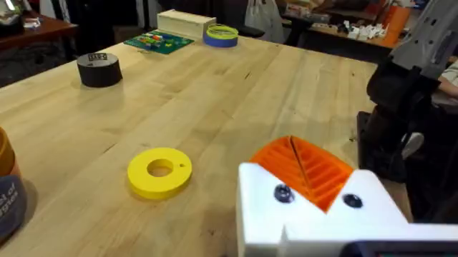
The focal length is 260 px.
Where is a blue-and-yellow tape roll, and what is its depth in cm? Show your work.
Location: (221, 35)
Edges: (203, 35), (237, 35)
Size in the image = 237 − 203 = 34 px
Actual size ≈ 11.4 cm
Depth = focal length × actual size / size in the image = 260 × 11.4 / 34 = 87.2 cm
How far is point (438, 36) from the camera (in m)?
0.330
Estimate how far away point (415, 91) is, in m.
0.369
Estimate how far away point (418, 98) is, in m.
0.366
